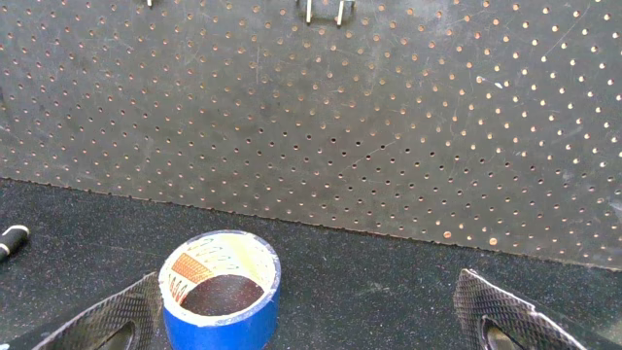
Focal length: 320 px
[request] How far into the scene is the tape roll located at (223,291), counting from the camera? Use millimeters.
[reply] about 289 mm
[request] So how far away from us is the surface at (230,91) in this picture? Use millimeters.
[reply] about 340 mm
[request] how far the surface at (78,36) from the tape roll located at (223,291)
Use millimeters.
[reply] about 305 mm
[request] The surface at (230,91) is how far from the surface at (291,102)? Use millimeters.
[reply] about 66 mm
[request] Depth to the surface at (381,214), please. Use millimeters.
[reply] about 370 mm
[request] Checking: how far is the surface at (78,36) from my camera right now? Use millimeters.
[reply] about 334 mm
